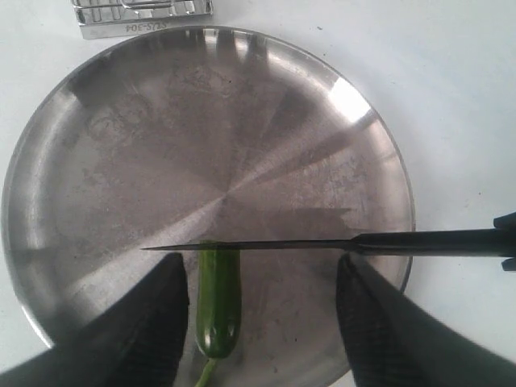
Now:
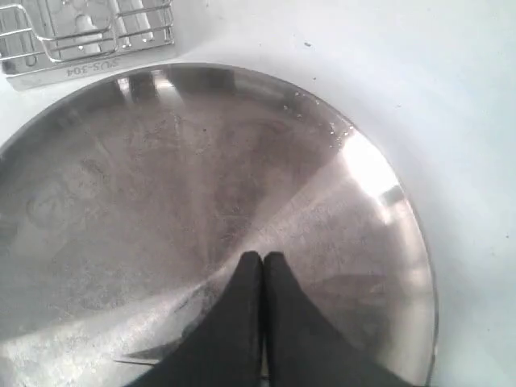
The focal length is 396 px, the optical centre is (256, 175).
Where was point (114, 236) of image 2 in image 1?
[153, 153]
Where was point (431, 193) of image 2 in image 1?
[416, 149]
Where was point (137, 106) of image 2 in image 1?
[177, 57]
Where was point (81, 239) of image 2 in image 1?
[127, 152]
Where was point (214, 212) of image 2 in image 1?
[235, 144]
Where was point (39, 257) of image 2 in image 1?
[94, 161]
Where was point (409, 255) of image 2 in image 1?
[394, 191]
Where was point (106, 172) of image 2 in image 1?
[150, 105]
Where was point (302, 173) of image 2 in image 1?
[309, 122]
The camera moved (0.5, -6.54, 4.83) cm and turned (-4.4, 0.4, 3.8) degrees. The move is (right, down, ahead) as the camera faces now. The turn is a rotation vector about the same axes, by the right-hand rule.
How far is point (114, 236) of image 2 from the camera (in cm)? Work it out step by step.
Match in image 1: (153, 153)
Lens distortion: small
With the camera's turn undone = (153, 153) rotated by (4.4, -0.4, -3.8) degrees = (147, 129)
Parallax in y = 129 - 236 = -107 px
Pixels from centre = 129 - 175 = -46 px
Depth = (focal length × move down - pixels from centre × move ahead) / parallax = (396 × (-6.54) - (-46) × 4.83) / (-107) = (-2589.84 - (-222.18)) / (-107) = -2367.66 / (-107) = 22.1 cm
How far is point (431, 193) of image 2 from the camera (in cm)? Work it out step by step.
Match in image 1: (416, 149)
Lens distortion: small
With the camera's turn undone = (416, 149) rotated by (4.4, -0.4, -3.8) degrees = (411, 108)
Parallax in y = 108 - 193 = -85 px
Pixels from centre = 108 - 175 = -67 px
Depth = (focal length × move down - pixels from centre × move ahead) / parallax = (396 × (-6.54) - (-67) × 4.83) / (-85) = (-2589.84 - (-323.61)) / (-85) = -2266.23 / (-85) = 26.7 cm
